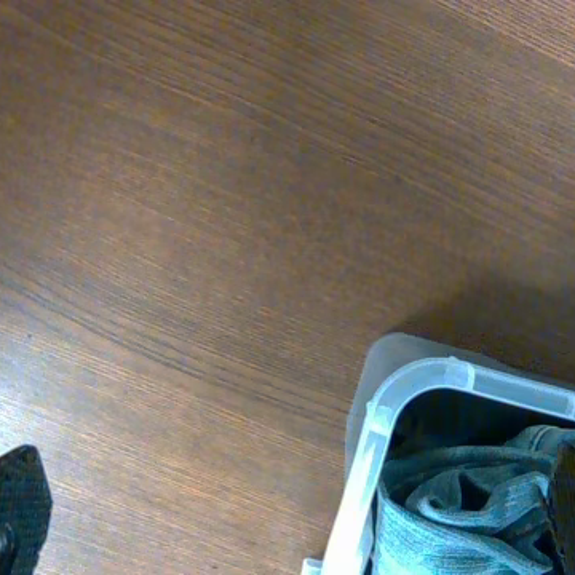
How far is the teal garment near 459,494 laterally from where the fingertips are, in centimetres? 6.7 centimetres to the right.
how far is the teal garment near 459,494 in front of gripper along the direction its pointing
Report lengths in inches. 3.5 inches.
